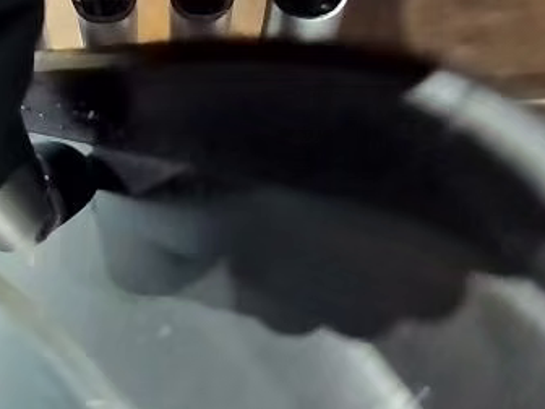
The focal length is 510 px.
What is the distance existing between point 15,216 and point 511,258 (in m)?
0.097

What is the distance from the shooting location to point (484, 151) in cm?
11.5

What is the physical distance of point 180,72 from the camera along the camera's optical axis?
12.2 cm

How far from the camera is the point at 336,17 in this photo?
117 mm

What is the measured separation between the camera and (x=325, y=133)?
0.125 meters

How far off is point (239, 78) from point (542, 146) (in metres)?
0.063

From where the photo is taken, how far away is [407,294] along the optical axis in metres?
0.121

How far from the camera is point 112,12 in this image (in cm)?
11.7

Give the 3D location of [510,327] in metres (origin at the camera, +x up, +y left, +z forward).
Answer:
(-0.024, -0.045, 0.112)

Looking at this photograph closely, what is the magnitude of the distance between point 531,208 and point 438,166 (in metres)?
0.018

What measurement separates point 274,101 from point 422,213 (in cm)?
4.1

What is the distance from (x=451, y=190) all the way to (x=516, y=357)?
0.113ft

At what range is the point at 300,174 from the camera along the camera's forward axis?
0.422ft

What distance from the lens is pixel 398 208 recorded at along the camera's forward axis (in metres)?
0.124

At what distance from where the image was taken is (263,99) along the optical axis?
0.124m

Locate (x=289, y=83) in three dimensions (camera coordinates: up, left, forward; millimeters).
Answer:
(28, -4, 123)

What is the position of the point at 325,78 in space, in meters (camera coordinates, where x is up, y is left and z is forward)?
(0.029, -0.011, 0.122)
